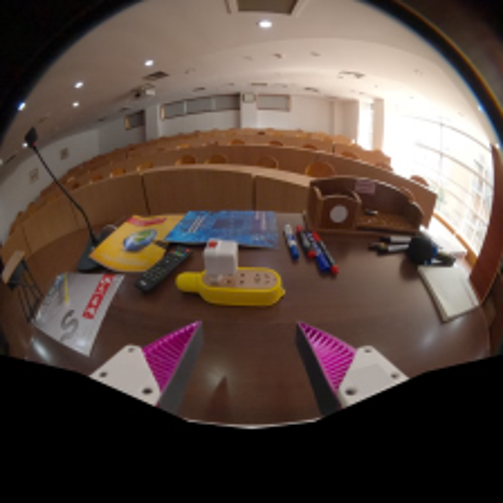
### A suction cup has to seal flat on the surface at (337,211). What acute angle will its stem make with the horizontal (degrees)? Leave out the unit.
3

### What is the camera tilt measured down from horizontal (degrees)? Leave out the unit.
36

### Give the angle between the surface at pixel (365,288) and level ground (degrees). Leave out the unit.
0

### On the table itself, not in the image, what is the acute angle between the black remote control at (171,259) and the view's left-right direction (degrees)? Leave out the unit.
66

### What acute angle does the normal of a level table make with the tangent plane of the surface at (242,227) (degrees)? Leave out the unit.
88

